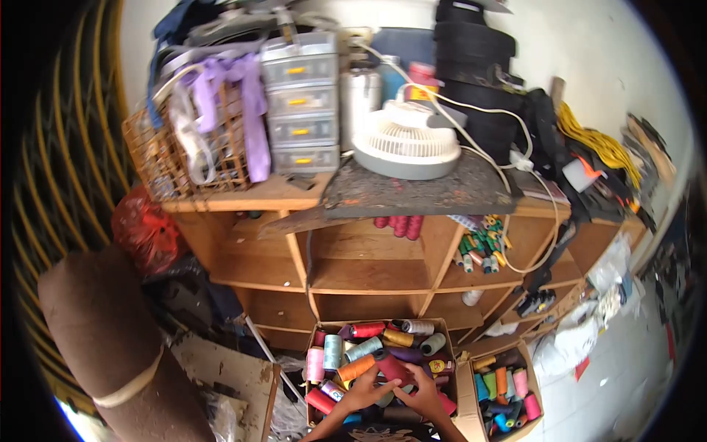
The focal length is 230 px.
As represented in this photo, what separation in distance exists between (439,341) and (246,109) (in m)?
0.775

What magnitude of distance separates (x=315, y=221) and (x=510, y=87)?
0.450m

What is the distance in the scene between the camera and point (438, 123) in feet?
1.024

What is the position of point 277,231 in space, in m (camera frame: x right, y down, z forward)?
(-0.125, 0.008, 0.335)

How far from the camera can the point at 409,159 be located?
328mm

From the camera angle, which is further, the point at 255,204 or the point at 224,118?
the point at 255,204

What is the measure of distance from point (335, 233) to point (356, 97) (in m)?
0.432

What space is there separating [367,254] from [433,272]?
19.8 cm

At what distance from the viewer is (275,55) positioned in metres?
0.279

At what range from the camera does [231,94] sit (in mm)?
279

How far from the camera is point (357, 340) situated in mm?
637

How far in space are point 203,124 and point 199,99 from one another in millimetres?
48

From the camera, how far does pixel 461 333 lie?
3.224 feet

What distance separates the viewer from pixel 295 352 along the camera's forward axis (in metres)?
1.065

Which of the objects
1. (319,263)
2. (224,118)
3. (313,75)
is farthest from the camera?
(319,263)

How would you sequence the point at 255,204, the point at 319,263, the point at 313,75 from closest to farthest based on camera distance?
the point at 313,75, the point at 255,204, the point at 319,263

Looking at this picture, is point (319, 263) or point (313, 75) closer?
point (313, 75)

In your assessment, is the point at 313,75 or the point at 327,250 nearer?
the point at 313,75

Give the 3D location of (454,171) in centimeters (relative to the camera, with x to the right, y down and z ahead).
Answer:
(16.5, -9.6, 35.9)

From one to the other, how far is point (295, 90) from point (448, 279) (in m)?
0.589

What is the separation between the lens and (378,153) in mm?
337

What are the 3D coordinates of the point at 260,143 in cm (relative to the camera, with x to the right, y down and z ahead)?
(-17.4, -14.8, 35.5)

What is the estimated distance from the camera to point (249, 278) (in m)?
0.586
